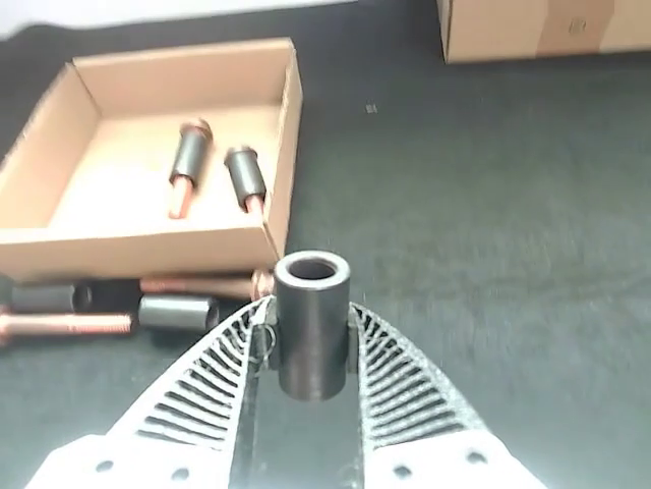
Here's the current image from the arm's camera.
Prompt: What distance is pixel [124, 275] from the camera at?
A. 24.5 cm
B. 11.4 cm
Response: A

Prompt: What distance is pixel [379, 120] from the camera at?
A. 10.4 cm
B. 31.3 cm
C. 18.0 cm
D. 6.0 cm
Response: B

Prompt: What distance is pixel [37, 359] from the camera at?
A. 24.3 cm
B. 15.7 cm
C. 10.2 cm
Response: A

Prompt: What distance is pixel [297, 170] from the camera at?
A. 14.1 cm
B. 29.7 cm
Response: B

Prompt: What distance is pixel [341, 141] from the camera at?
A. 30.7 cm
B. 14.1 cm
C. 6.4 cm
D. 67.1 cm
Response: A

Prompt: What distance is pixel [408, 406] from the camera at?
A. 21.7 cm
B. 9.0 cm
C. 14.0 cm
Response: B

